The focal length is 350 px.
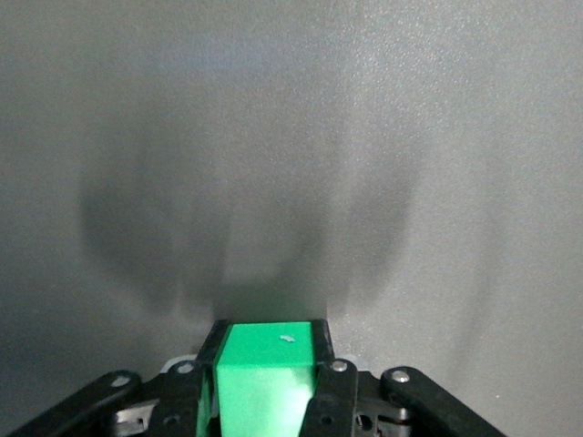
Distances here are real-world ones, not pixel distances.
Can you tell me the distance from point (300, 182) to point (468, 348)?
4.17 inches

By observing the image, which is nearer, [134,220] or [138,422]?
[138,422]

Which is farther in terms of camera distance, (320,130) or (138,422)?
(320,130)

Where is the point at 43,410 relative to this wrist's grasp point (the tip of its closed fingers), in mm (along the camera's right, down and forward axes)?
(-109, 27, 2)

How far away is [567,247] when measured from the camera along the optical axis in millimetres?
149

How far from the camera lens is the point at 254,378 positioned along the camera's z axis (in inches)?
4.76

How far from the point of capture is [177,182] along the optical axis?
0.487 feet

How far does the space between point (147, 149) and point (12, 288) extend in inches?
3.50

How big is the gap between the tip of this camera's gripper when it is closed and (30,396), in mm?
115

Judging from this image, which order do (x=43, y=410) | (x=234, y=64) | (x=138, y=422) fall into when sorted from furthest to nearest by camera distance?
(x=43, y=410), (x=234, y=64), (x=138, y=422)

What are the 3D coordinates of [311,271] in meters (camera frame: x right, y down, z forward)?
(0.008, 0.021, 0.153)

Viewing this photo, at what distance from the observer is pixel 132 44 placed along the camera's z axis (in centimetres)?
14.0

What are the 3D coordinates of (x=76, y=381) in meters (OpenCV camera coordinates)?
(-0.102, 0.075, 0.164)

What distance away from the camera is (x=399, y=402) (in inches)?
3.98

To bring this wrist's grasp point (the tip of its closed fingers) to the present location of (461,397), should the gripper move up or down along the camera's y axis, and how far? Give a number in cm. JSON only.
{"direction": "down", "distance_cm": 1.8}

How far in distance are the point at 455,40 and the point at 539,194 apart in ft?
0.236

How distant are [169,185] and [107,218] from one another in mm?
31

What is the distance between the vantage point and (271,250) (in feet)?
0.499

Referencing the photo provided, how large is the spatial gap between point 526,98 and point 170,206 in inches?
5.99

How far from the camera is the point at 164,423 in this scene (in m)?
0.085

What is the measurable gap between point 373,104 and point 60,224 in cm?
14.2

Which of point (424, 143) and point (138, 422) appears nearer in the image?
point (138, 422)

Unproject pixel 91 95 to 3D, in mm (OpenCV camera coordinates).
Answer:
(-83, -52, 143)

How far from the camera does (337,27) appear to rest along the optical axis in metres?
0.138

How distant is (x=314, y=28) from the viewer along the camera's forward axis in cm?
13.8

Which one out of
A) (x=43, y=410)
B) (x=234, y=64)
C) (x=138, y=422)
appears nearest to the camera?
(x=138, y=422)

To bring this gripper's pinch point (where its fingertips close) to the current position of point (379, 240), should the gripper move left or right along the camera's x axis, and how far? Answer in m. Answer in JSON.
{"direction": "right", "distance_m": 0.047}
